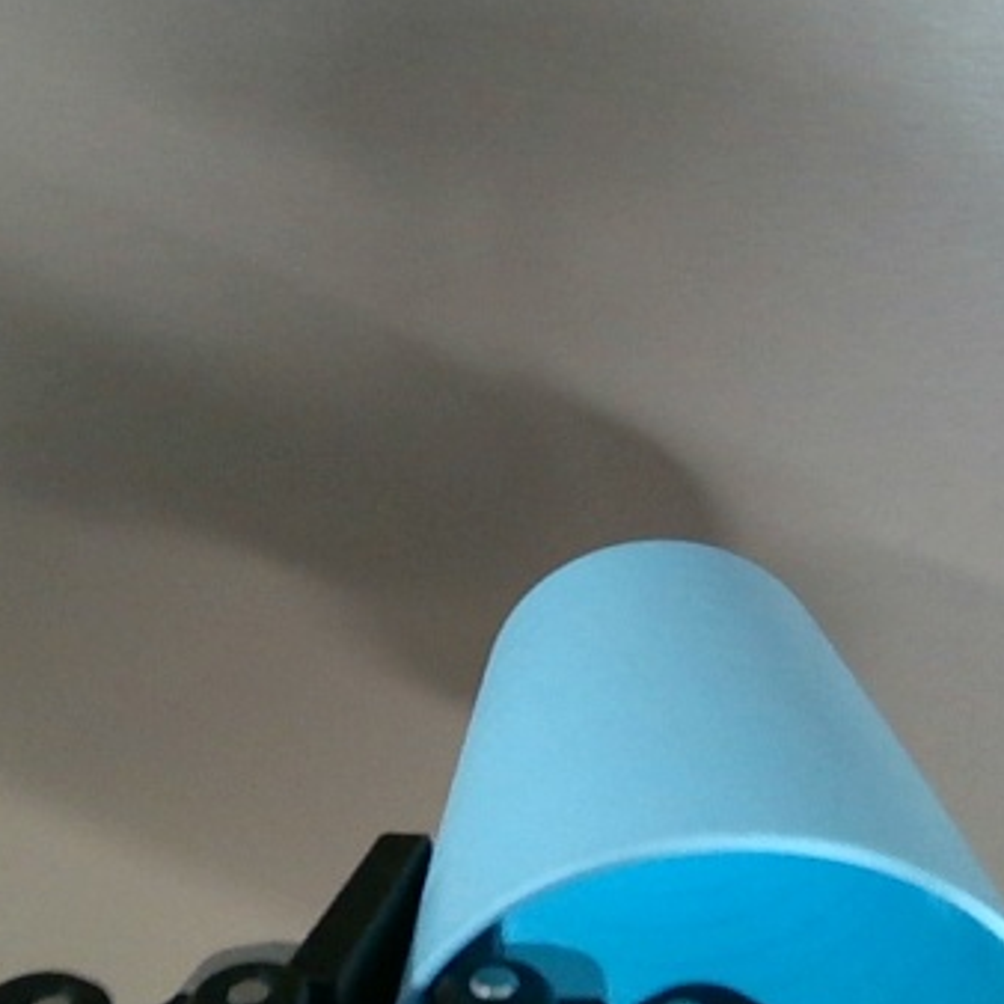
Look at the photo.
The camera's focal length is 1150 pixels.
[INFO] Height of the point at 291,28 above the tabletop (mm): 0
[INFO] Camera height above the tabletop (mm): 219
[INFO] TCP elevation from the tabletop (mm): 95
